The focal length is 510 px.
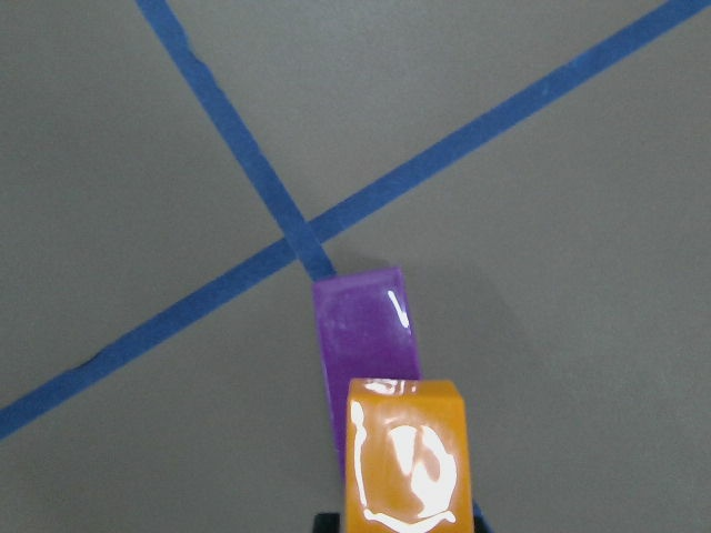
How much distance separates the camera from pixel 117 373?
0.199 metres

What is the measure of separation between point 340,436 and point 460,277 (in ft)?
0.243

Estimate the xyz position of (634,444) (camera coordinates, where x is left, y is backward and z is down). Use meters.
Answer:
(-0.106, -0.196, 0.069)

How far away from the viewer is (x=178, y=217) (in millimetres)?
199

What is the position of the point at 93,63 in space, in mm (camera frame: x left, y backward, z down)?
(102, -199, -78)

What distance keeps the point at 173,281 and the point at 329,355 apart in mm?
70

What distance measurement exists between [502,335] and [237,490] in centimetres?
11.9

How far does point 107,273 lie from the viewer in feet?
0.654

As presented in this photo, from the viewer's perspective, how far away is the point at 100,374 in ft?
0.653

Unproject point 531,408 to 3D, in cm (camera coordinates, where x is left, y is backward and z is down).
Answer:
(-6.7, -19.7, 5.5)

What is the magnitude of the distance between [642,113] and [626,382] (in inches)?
4.07

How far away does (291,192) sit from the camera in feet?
0.651

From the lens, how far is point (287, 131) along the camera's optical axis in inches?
7.82

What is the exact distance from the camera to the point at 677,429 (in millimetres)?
196

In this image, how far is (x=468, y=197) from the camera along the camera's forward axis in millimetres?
197

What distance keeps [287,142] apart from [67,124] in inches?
3.39

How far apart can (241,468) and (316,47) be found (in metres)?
0.165

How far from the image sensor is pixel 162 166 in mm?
199
